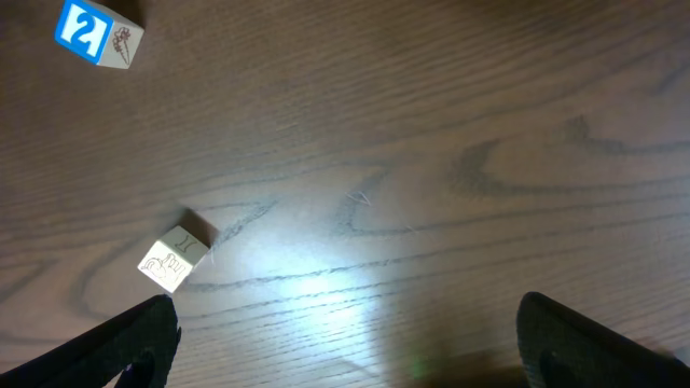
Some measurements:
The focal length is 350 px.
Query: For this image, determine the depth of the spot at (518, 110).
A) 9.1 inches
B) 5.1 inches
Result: A
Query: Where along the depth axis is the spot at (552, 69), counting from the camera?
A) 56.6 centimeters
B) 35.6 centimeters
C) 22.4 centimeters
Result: C
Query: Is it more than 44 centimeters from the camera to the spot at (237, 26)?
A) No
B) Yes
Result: A
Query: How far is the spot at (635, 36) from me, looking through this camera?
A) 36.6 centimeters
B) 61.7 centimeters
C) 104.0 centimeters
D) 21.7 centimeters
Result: D
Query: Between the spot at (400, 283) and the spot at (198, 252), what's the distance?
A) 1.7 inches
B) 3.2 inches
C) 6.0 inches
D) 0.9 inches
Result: C
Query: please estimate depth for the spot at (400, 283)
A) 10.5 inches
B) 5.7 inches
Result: A
